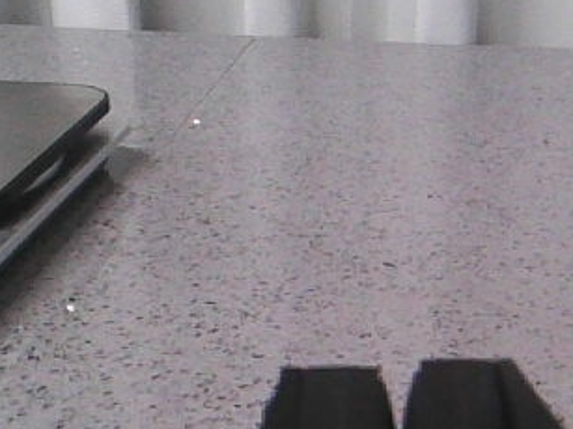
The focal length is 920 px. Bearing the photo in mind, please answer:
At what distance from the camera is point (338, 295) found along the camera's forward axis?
35.2 cm

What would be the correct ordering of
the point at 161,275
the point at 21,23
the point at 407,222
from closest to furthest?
1. the point at 161,275
2. the point at 407,222
3. the point at 21,23

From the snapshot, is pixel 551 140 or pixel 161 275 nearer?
pixel 161 275

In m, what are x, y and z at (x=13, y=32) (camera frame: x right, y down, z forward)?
(-0.199, -0.134, 0.697)

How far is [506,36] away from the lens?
70.4 centimetres

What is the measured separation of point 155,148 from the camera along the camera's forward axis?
491mm

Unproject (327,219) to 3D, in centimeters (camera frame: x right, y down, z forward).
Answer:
(1.8, 0.2, 41.3)

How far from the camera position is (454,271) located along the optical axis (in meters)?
0.368

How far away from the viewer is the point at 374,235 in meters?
0.397

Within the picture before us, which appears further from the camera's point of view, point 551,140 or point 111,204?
point 551,140

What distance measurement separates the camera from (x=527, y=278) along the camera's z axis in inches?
14.27

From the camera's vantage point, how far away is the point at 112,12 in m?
0.724

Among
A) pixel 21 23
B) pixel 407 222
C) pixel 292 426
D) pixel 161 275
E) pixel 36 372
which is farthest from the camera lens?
pixel 21 23

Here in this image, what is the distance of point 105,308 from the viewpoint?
0.345m

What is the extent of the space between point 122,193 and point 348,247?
0.117m

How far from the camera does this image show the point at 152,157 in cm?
48.0

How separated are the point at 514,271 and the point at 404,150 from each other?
137 millimetres

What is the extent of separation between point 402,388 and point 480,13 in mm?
469

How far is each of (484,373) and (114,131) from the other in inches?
15.78

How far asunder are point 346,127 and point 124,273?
193 mm

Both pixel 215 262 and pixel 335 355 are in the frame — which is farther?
pixel 215 262

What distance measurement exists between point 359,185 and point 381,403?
0.353 meters

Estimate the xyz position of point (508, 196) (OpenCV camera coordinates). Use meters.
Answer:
(0.106, -0.008, 0.433)
